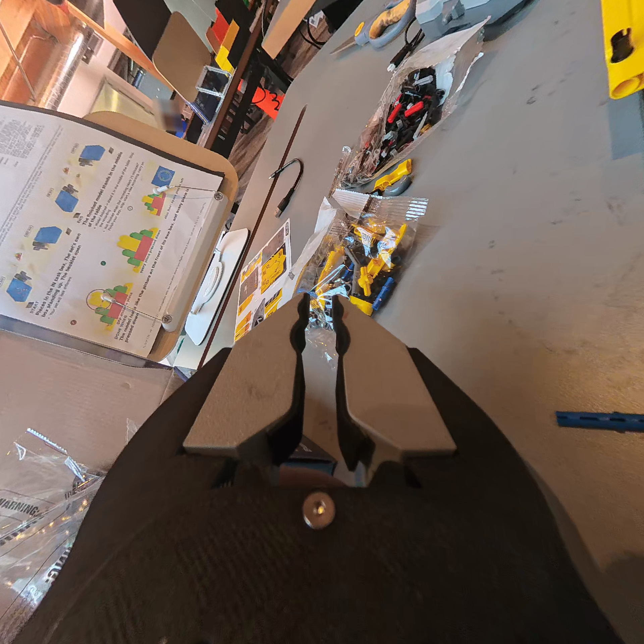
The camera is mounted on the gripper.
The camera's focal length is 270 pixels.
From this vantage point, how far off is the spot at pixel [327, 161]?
Its depth is about 0.335 meters.
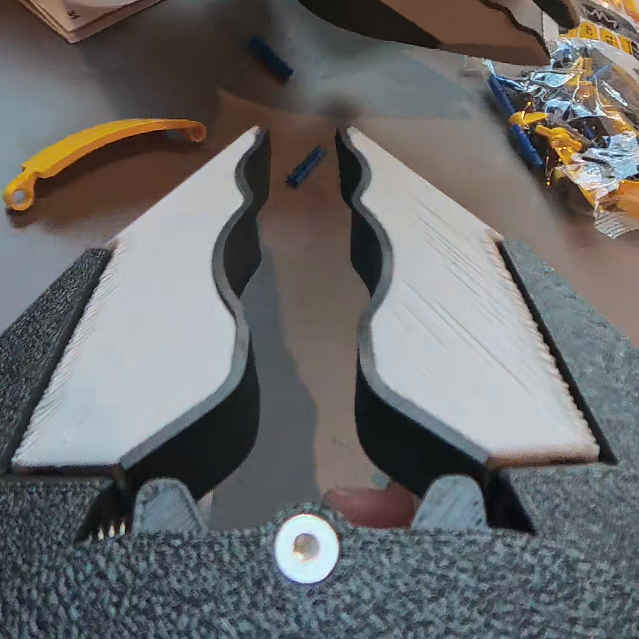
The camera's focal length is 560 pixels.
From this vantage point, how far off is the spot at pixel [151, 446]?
Its depth is about 0.069 meters.
